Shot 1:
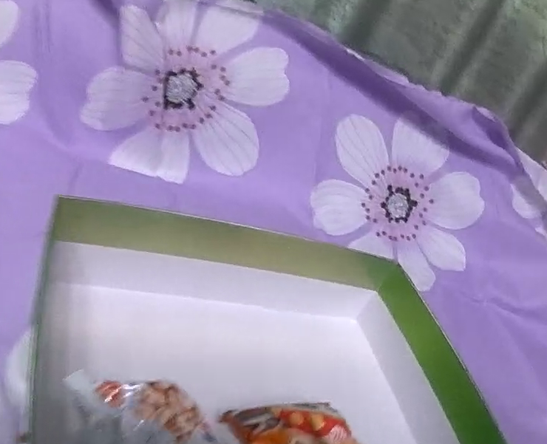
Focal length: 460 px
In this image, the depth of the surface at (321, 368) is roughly 32.9cm.
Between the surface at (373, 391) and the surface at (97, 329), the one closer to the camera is the surface at (97, 329).
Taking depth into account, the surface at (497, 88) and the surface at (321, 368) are 101.7cm apart.
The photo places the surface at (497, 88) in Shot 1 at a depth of 104.6cm.
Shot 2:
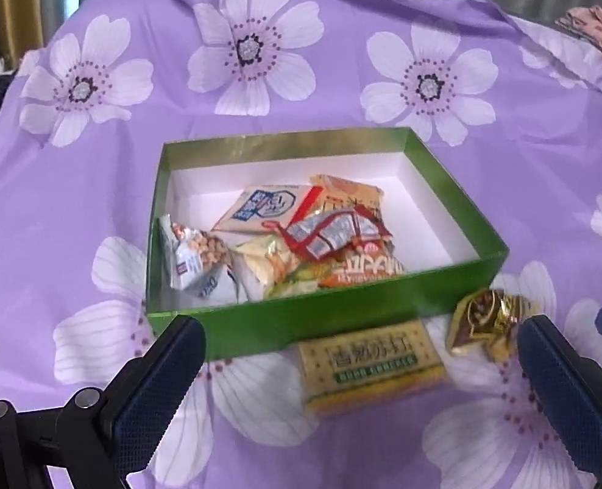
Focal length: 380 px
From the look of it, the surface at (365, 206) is 35.2cm from the camera.
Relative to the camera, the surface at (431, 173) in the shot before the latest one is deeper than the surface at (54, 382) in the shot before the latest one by 35.8cm.
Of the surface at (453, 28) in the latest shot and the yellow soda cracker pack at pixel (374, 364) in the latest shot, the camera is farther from the surface at (453, 28) in the latest shot.
